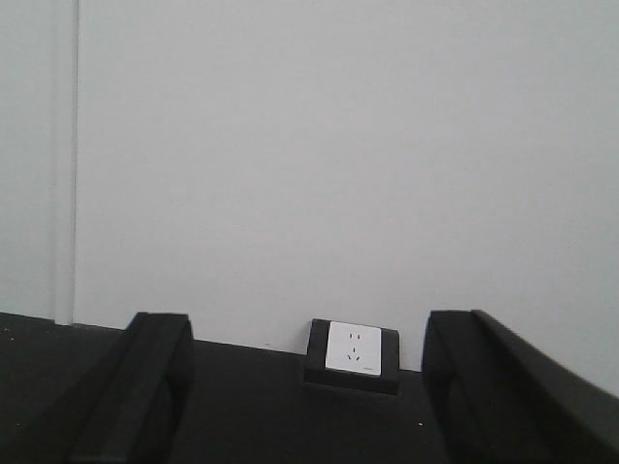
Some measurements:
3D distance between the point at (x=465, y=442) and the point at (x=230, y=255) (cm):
74.7
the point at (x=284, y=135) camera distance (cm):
76.5
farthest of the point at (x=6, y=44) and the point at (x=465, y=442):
point at (x=6, y=44)
